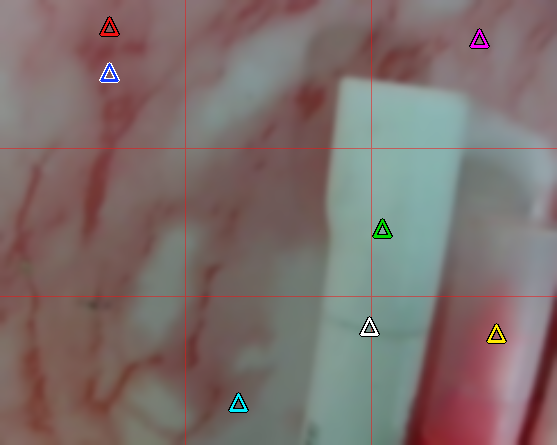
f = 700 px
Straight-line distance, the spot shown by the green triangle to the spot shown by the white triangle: 0.5 in.
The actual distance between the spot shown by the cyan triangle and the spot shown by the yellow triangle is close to 1.5 in.
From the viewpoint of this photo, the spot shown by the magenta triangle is 3.8 in away.
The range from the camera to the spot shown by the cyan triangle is 4.0 in.
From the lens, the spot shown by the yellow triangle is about 3.9 in away.
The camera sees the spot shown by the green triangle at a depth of 3.4 in.
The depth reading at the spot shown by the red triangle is 3.4 in.
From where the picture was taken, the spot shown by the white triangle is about 3.5 in away.
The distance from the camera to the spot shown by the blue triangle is 3.4 in.
